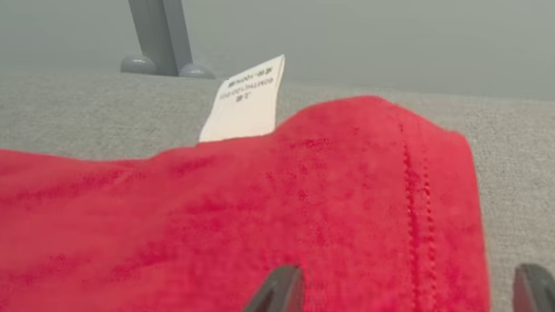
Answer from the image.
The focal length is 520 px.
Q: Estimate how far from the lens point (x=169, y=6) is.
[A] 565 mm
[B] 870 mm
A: A
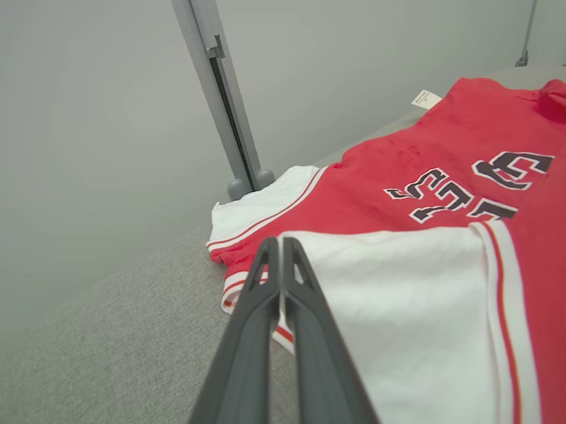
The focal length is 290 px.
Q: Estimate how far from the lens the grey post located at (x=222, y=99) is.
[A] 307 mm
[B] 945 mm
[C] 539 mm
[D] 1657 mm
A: C
